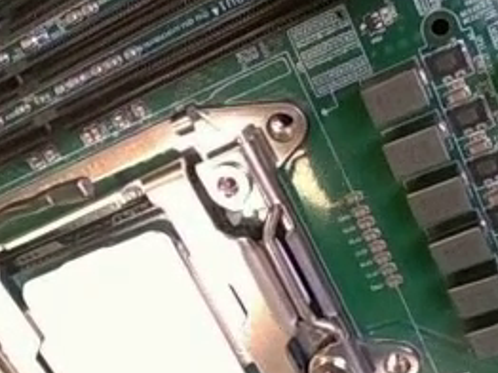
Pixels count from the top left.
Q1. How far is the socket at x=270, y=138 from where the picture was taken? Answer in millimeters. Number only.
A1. 141

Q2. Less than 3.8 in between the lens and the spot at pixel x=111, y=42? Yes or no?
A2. No.

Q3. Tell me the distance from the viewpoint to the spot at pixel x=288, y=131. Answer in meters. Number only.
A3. 0.141

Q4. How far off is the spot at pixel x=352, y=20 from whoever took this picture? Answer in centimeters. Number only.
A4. 13.2

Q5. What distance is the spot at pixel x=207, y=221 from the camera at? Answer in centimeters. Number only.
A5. 14.2

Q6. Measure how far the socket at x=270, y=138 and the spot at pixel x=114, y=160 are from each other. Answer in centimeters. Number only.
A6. 3.2

